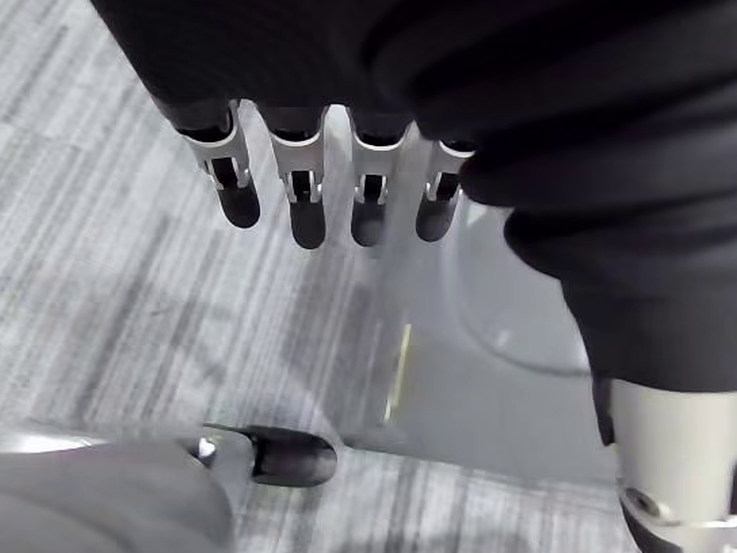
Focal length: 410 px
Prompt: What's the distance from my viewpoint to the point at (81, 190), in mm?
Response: About 566 millimeters from the camera.

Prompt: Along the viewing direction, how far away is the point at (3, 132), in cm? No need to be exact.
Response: Close to 57 centimeters.

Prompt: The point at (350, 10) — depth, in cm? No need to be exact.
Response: I'd say 6 centimeters.

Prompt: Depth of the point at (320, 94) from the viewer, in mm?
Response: That's 84 millimeters.

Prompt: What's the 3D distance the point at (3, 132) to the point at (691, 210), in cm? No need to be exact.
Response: About 76 centimeters apart.

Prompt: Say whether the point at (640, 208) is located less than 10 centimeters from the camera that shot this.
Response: yes

